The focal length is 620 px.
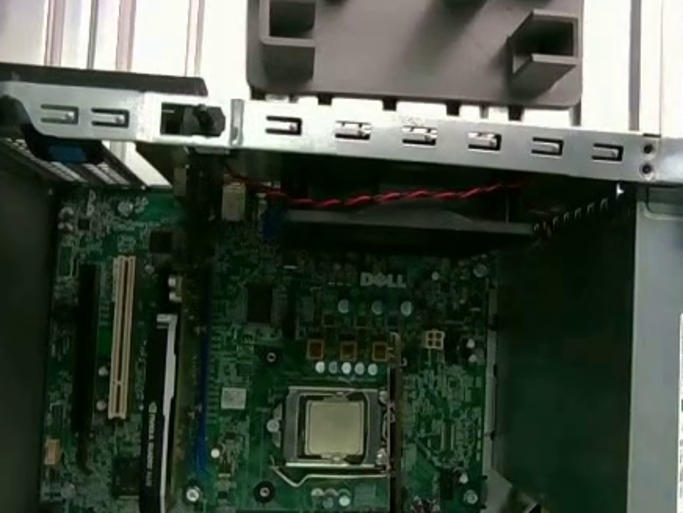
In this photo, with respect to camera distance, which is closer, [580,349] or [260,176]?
[260,176]

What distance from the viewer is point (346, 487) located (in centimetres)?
34.4

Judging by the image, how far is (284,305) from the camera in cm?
35.1

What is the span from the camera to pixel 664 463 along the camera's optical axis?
217 millimetres

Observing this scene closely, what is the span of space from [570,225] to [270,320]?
0.168 meters

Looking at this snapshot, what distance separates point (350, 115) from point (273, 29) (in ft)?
0.586

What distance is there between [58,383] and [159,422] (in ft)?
0.319

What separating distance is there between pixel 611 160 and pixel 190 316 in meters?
0.192

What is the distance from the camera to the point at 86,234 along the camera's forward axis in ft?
1.133

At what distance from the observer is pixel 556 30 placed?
1.170ft

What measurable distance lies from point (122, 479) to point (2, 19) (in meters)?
0.267

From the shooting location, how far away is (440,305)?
0.360 m

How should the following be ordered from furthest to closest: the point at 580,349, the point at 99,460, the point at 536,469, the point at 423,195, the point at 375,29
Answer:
1. the point at 375,29
2. the point at 99,460
3. the point at 536,469
4. the point at 580,349
5. the point at 423,195

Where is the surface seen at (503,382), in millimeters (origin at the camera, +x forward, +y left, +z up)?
(351, -94, -72)

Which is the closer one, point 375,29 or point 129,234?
point 129,234

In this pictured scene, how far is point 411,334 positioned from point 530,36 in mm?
187

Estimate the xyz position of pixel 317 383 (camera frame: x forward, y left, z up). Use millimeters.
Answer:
(346, 14, -72)

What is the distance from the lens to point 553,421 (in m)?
0.281

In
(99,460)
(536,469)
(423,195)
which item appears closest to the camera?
(423,195)

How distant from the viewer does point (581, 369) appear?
0.259m

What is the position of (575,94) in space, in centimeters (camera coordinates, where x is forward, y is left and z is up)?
(38.8, -14.6, 10.1)

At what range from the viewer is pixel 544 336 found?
11.83 inches

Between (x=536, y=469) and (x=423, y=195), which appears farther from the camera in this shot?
(x=536, y=469)
